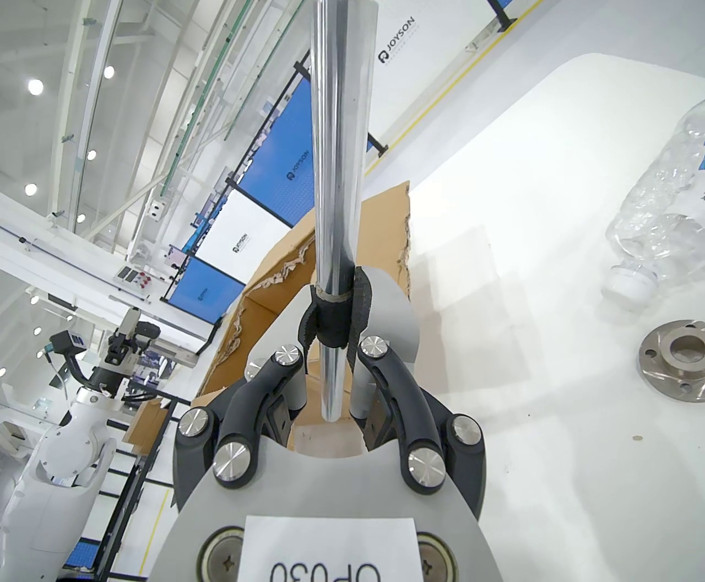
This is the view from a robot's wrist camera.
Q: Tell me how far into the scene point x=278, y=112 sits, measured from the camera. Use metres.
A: 2.65 meters
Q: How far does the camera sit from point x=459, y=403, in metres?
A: 0.27 meters
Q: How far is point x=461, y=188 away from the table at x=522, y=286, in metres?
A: 0.24 meters
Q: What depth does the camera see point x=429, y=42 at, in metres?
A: 2.16 meters
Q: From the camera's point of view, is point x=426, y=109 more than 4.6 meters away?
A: No
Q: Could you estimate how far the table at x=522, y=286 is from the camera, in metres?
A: 0.28 meters
